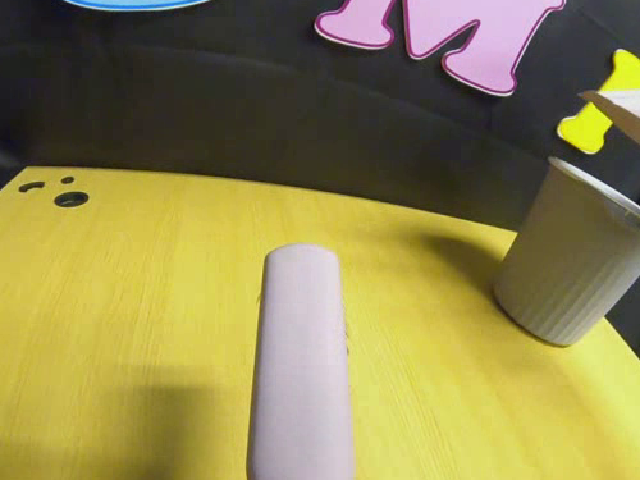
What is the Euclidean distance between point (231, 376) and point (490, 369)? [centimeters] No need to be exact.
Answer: 30 cm
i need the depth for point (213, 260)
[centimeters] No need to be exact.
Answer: 47 cm
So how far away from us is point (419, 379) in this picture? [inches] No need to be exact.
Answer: 15 in
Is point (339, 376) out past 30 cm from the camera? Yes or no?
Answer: No
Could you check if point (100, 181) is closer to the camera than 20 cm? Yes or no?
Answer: No
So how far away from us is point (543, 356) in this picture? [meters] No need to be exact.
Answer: 0.48 m
